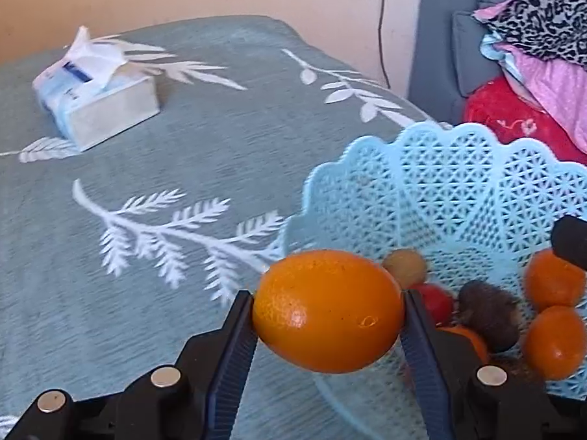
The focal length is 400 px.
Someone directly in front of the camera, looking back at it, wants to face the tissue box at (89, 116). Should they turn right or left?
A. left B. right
B.
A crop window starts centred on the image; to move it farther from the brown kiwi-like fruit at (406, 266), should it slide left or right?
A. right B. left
B.
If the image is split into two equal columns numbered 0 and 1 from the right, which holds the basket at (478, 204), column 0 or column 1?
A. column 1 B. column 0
B.
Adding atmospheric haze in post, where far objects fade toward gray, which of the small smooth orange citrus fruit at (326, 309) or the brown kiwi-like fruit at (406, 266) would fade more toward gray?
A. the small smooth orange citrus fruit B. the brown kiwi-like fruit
B.
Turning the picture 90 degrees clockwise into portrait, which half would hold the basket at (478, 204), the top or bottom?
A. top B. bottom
B.
